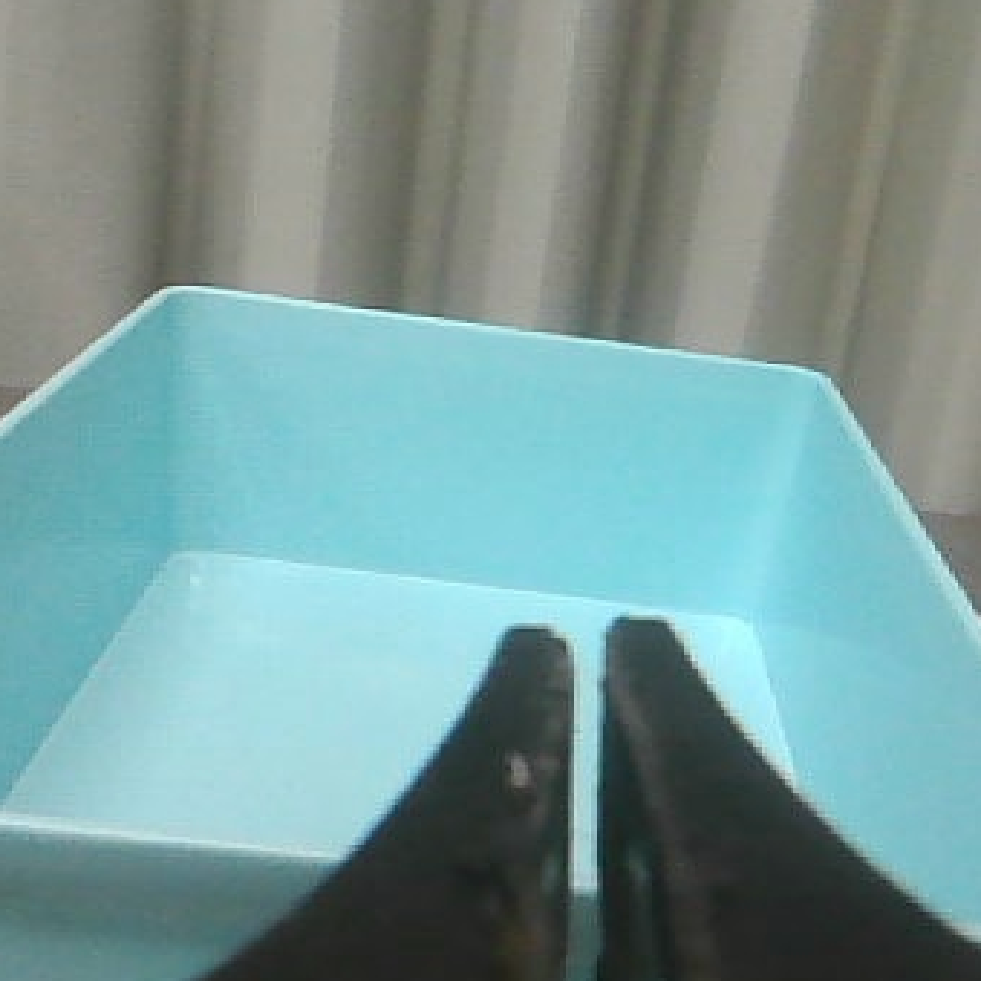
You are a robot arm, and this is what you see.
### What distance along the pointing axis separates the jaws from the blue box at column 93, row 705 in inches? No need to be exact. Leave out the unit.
10

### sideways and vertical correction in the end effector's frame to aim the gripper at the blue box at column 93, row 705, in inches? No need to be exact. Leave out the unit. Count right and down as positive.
(-5, 6)

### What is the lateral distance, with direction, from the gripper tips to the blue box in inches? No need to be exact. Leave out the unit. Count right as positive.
-5

